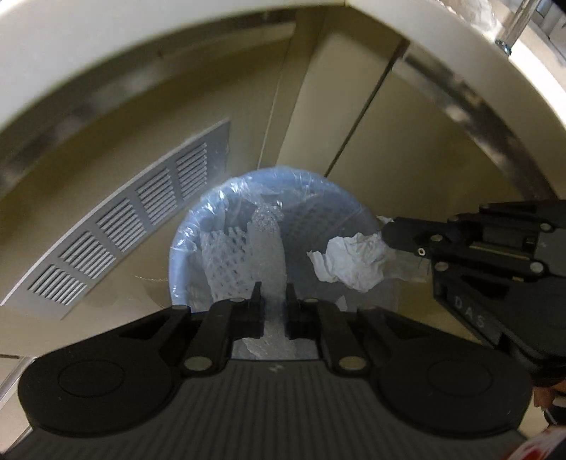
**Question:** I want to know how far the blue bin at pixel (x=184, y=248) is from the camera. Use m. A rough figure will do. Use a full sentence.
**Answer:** Along the camera's viewing axis, the blue bin at pixel (x=184, y=248) is 0.25 m out.

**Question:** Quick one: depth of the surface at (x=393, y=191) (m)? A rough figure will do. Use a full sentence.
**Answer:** The surface at (x=393, y=191) sits 0.27 m from the camera.

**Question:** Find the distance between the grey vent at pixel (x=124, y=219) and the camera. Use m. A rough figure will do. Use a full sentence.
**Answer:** The camera sees the grey vent at pixel (x=124, y=219) at a depth of 0.17 m.

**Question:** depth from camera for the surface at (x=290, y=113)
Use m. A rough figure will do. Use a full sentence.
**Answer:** The estimated depth of the surface at (x=290, y=113) from the camera is 0.29 m.

